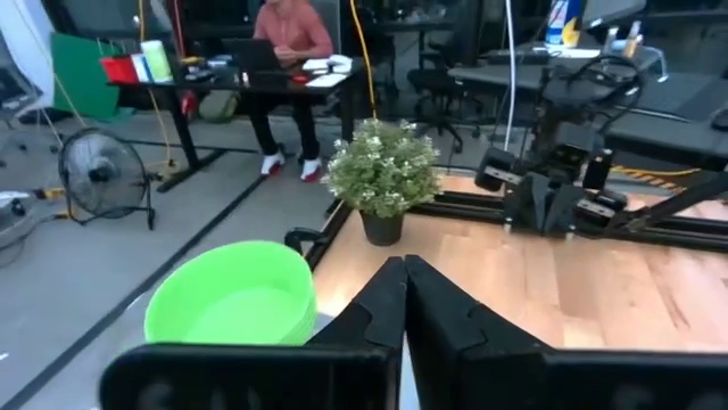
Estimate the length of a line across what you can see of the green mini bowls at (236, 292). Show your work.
Actual size ≈ 12.0 cm
Edge pixels: (155, 292), (314, 292)
Size in the image = 314 − 155 = 159 px
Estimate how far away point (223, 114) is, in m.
3.57
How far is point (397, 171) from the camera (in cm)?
55.7
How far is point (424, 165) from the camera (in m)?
0.57
